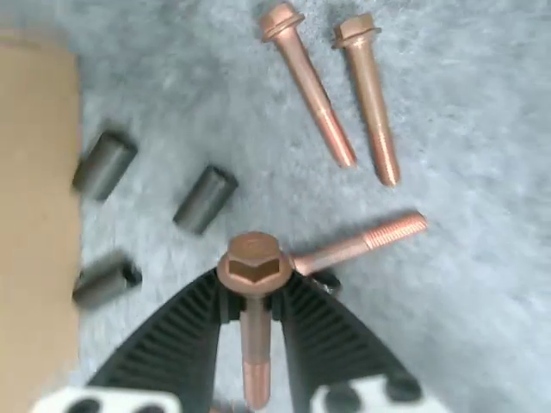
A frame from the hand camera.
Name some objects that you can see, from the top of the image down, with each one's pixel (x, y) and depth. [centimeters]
1. cardboard box: [40, 138]; 16.7 cm
2. dark metal cylinder: [96, 175]; 18.8 cm
3. dark metal cylinder: [214, 187]; 18.3 cm
4. dark metal cylinder: [110, 276]; 20.5 cm
5. dark metal cylinder: [326, 280]; 19.6 cm

